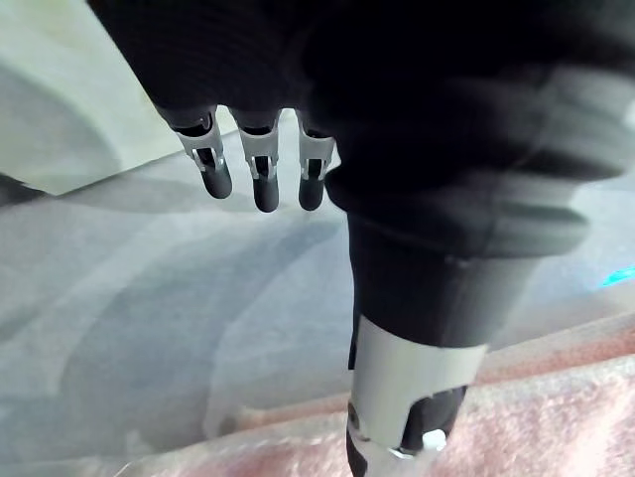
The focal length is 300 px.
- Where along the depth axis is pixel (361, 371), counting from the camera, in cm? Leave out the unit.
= 7
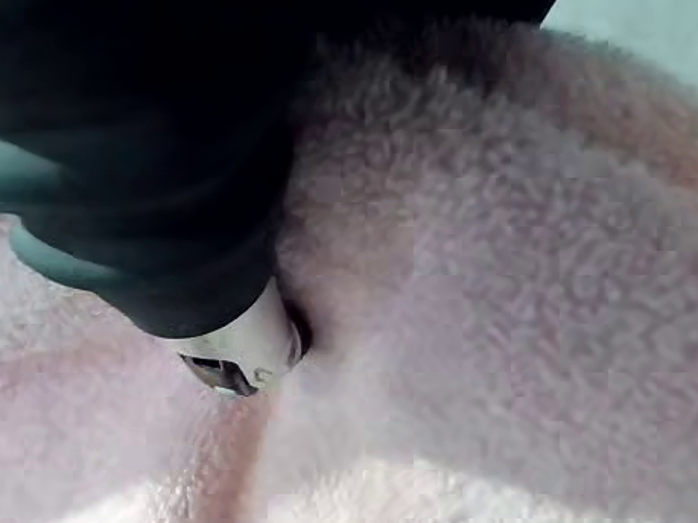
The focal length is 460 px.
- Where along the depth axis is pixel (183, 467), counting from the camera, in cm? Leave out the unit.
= 10
